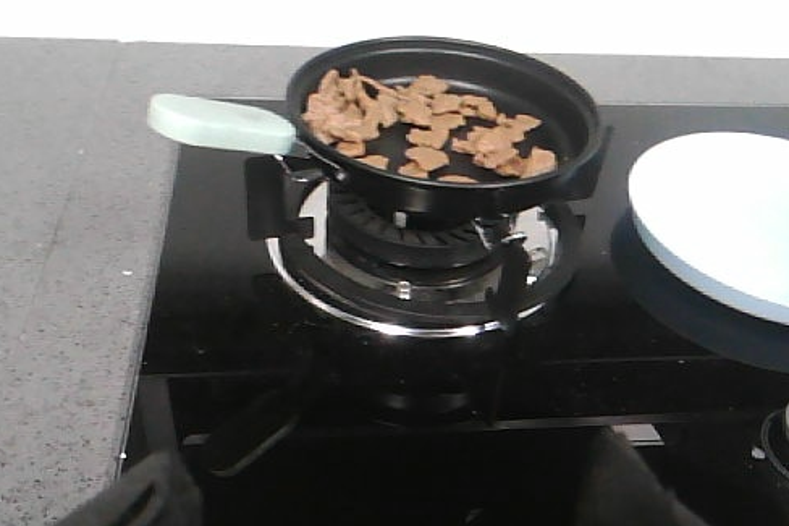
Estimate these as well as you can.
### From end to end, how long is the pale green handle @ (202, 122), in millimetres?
Roughly 62mm.

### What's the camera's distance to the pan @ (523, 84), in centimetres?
About 46.2cm.

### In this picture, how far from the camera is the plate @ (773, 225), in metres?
It's about 0.494m away.

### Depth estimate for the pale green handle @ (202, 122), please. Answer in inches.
Around 12.7in.

